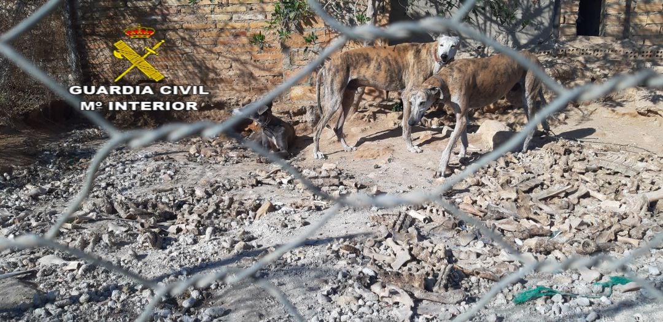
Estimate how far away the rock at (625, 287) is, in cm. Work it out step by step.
Edge pixels: (613, 289), (639, 285)
Actual size: about 15.9 cm
Size in the image = sqrt((639 - 613)^2 + (289 - 285)^2) = 26 px
Focal length: about 520 px
Depth = focal length * actual size / size in the image = 520 * 15.9 / 26 = 318.0 cm
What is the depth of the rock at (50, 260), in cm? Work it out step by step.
Edge pixels: (37, 262), (67, 260)
Actual size: about 21.1 cm
Size in the image = sqrt((67 - 37)^2 + (262 - 260)^2) = 30 px
Depth = focal length * actual size / size in the image = 520 * 21.1 / 30 = 365.7 cm
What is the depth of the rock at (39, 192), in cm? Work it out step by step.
Edge pixels: (28, 195), (47, 188)
Actual size: about 20.5 cm
Size in the image = sqrt((47 - 28)^2 + (195 - 188)^2) = 20 px
Depth = focal length * actual size / size in the image = 520 * 20.5 / 20 = 533.0 cm
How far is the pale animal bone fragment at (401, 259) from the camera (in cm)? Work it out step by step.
Edge pixels: (391, 266), (409, 251)
Actual size: about 16.1 cm
Size in the image = sqrt((409 - 391)^2 + (266 - 251)^2) = 23 px
Depth = focal length * actual size / size in the image = 520 * 16.1 / 23 = 364.0 cm
